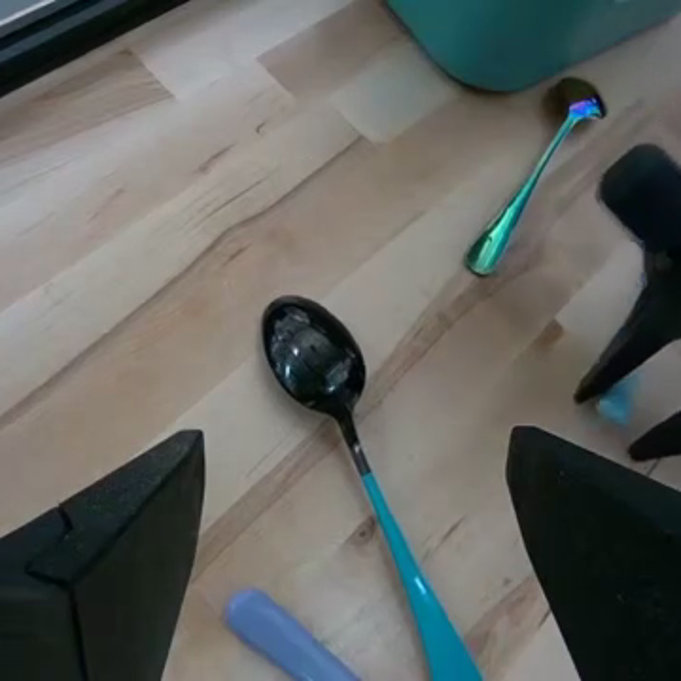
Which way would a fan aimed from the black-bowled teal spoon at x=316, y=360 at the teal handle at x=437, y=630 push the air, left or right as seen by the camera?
Right.

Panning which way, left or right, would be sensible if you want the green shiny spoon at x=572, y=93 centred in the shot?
Right.

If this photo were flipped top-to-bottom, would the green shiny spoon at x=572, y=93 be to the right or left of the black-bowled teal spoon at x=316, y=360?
Right.

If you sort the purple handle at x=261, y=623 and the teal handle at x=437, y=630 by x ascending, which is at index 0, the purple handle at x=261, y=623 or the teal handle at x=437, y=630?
The purple handle.

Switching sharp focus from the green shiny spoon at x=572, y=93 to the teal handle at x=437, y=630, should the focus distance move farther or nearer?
Nearer.

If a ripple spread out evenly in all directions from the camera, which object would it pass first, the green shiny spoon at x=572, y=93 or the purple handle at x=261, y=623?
The purple handle.

